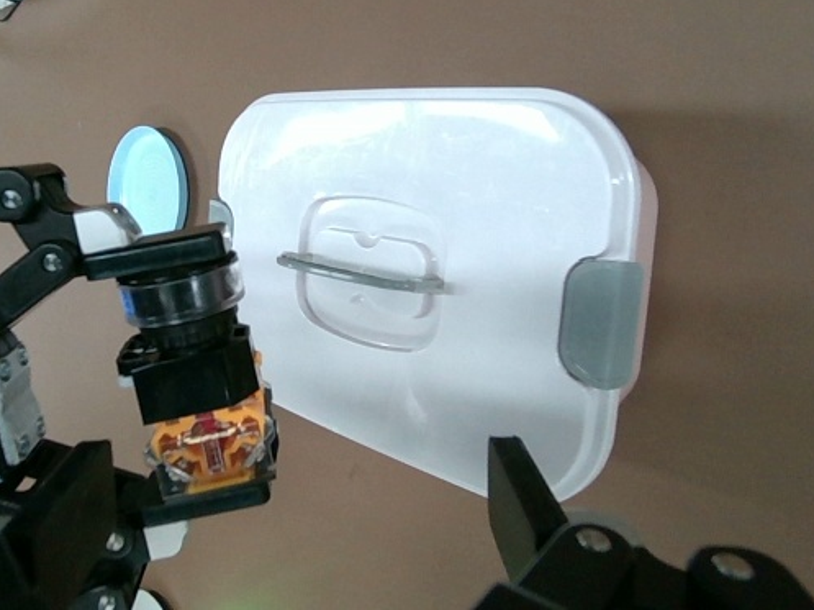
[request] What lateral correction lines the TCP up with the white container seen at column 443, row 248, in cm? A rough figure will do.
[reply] 7 cm right.
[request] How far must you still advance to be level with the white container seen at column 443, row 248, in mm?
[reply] 220 mm.
